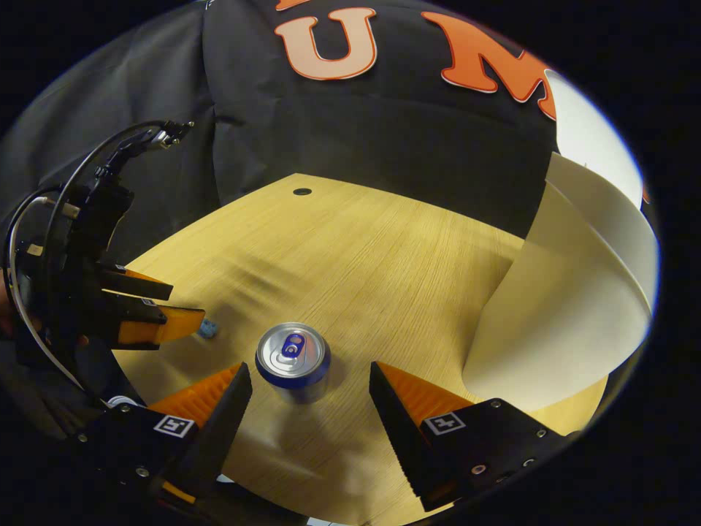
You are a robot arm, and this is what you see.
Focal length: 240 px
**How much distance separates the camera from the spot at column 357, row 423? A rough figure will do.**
around 17 cm

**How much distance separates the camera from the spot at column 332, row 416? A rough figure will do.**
around 18 cm

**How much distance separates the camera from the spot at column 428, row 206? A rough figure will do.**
around 52 cm

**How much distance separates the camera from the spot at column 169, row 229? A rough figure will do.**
around 59 cm

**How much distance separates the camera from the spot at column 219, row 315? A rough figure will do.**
around 25 cm

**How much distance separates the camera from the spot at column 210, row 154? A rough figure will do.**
around 45 cm

